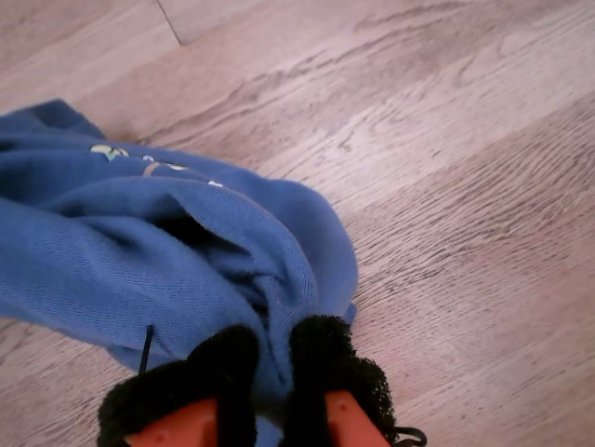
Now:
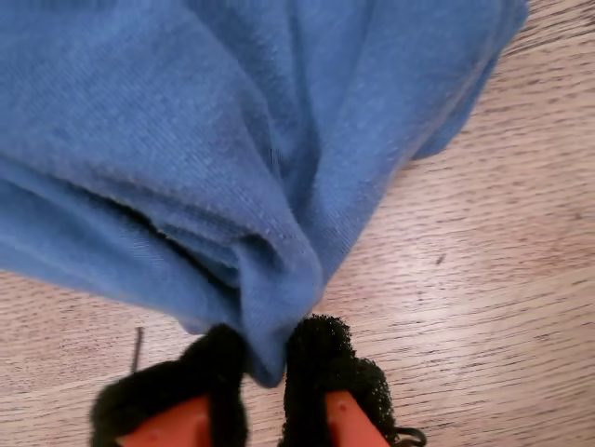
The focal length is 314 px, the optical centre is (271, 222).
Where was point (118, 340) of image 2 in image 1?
out of view
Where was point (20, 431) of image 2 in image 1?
out of view
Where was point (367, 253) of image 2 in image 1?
hidden
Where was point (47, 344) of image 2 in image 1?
out of view
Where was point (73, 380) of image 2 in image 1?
out of view
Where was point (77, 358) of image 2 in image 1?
out of view
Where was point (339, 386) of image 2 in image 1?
on the gripper
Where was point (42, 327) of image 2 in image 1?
out of view
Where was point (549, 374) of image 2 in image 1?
out of view
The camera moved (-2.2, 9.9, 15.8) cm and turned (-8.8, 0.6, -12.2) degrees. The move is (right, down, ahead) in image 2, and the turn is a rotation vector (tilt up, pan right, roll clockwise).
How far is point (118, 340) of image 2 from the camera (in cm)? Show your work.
In image 1: out of view, so can't triangulate
Depth by eye ≈ 12.4 cm
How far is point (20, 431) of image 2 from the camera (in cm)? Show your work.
In image 1: out of view, so can't triangulate
Depth by eye ≈ 13.0 cm
